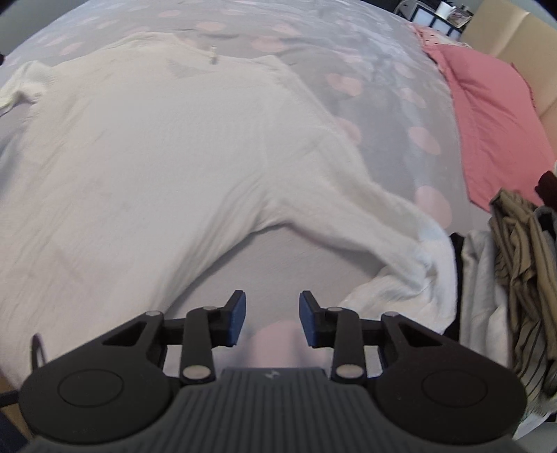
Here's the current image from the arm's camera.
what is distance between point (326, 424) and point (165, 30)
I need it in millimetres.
~662 millimetres
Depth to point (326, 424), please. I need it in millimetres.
Roughly 39 millimetres.
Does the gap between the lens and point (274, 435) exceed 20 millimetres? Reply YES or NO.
YES
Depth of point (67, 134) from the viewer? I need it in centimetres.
I'd say 25.6 centimetres.
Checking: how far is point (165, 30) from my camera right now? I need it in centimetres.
Roughly 41.2 centimetres from the viewpoint.
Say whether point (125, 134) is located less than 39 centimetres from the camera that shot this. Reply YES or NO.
YES
